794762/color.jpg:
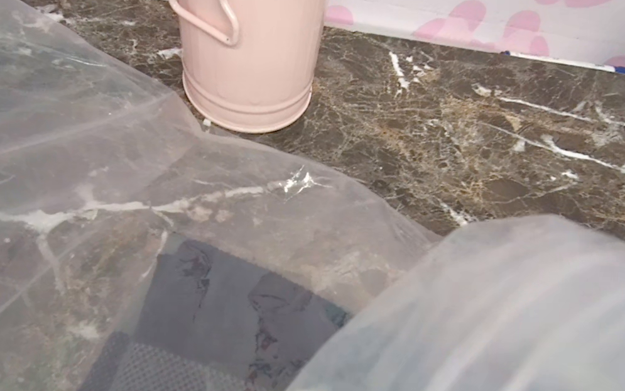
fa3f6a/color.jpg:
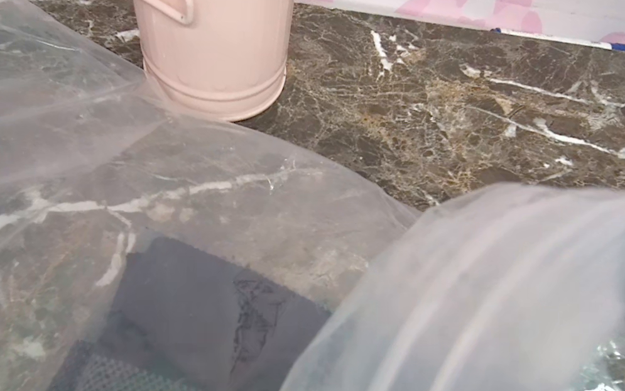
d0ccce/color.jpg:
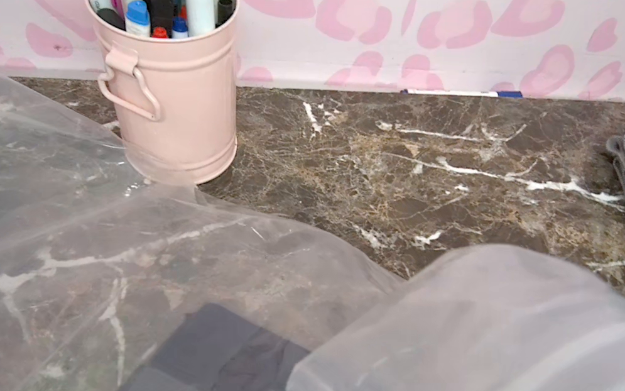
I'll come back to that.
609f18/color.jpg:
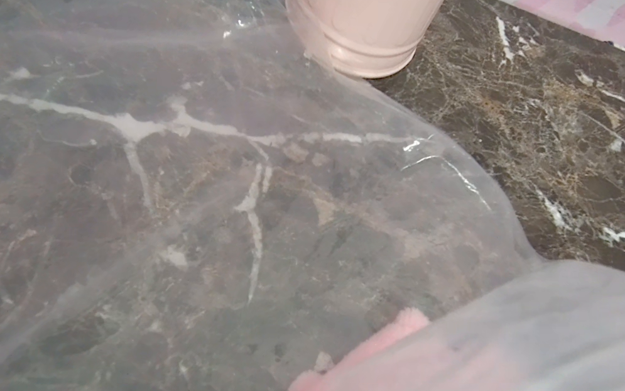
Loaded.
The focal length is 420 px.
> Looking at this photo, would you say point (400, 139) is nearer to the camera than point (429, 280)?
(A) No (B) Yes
A
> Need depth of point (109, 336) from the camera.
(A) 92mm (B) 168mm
B
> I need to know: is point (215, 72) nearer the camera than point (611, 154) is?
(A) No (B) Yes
B
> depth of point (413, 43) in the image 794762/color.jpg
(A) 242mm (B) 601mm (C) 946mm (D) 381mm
D
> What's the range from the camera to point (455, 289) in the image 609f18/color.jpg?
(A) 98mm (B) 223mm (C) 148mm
B
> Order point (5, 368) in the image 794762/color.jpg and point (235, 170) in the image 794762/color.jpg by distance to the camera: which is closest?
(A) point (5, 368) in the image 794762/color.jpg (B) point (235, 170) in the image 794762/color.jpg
A
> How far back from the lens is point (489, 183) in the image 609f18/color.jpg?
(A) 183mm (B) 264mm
B
